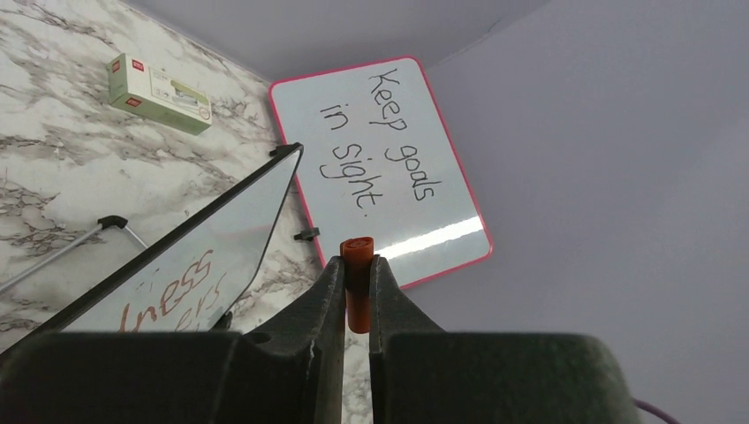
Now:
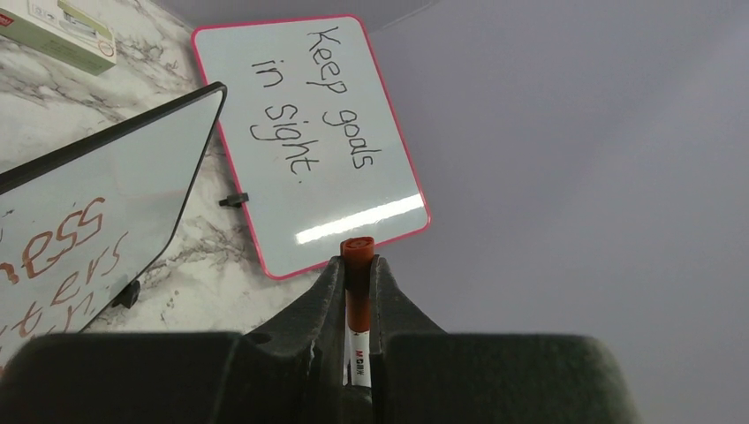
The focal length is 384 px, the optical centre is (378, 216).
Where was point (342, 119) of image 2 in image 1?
[403, 154]
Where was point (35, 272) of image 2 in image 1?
[166, 311]
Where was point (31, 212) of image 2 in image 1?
[168, 268]
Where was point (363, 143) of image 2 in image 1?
[424, 176]
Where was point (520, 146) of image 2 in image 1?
[584, 170]
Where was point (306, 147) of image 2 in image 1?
[370, 183]
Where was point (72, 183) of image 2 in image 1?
[194, 242]
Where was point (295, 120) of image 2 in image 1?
[360, 158]
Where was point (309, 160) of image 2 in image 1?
[373, 194]
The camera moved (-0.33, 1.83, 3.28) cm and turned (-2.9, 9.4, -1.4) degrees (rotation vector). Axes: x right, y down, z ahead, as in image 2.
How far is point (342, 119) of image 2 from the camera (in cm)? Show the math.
Same point in image 1: (403, 154)
Lens distortion: small
Without the rotation = (403, 154) rotated by (2.9, -9.4, 1.4) degrees = (342, 134)
Shift in y = 134 - 119 = 15 px
Pixels from centre = 134 - 216 = -82 px
Depth = (focal length · move down - pixels from centre · move ahead) / shift = (384 · 1.83 - (-82) · 3.28) / 15 = (702.72 - (-268.96)) / 15 = 971.68 / 15 = 64.8 cm
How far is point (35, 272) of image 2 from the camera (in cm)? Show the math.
Same point in image 1: (166, 311)
Lens distortion: small
Without the rotation = (166, 311) rotated by (2.9, -9.4, 1.4) degrees = (76, 294)
Shift in x = 76 - 35 = 41 px
Pixels from centre = 76 - 378 = -302 px
Depth = (focal length · move right - pixels from centre · move ahead) / shift = (384 · (-0.33) - (-302) · 3.28) / 41 = (-126.72 - (-990.56)) / 41 = 863.84 / 41 = 21.1 cm
